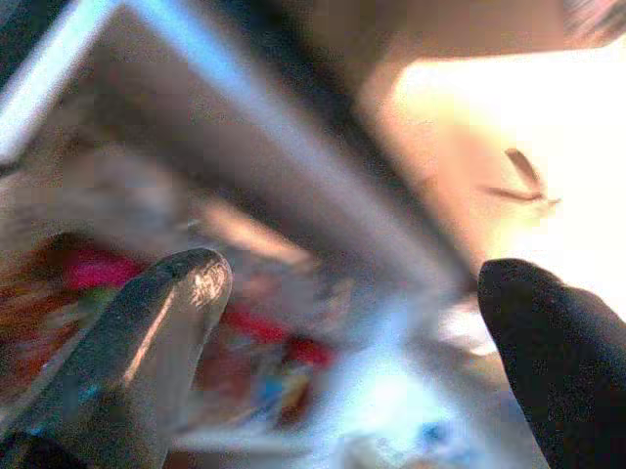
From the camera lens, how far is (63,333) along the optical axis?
0.374 m

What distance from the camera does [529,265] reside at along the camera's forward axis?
0.290 feet

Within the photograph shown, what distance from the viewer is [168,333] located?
69mm

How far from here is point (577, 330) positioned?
69 mm

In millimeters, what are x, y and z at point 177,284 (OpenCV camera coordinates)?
(-26, 10, 75)

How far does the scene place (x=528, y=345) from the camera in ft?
0.264

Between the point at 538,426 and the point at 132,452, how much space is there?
0.073 meters

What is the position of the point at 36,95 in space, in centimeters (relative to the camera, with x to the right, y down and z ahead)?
(-13.3, -6.5, 19.0)

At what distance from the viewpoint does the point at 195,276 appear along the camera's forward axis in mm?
83

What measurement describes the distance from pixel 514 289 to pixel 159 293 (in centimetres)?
7.3

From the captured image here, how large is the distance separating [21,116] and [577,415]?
0.763 feet

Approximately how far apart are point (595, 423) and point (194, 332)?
7.3cm

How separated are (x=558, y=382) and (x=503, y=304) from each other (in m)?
0.021

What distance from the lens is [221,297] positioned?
98 mm

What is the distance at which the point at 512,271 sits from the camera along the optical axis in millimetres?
90

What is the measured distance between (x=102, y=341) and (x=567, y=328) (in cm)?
7.9

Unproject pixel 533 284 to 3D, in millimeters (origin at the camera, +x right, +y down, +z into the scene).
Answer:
(46, 11, 81)

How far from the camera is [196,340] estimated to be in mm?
84
